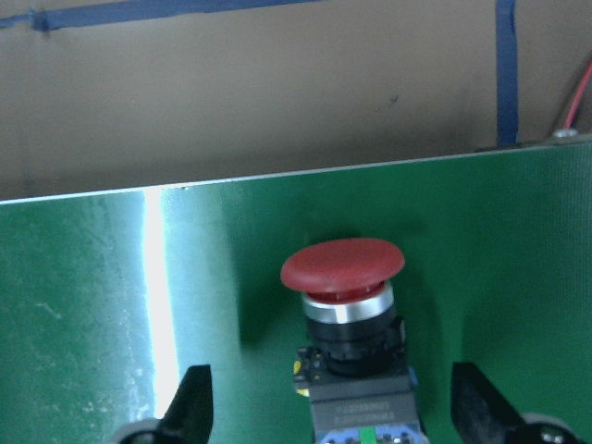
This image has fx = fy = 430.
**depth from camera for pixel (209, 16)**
220 mm.

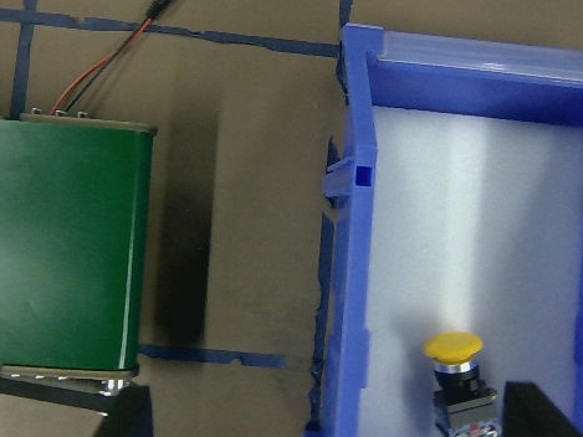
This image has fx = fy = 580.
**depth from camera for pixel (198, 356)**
435 mm.

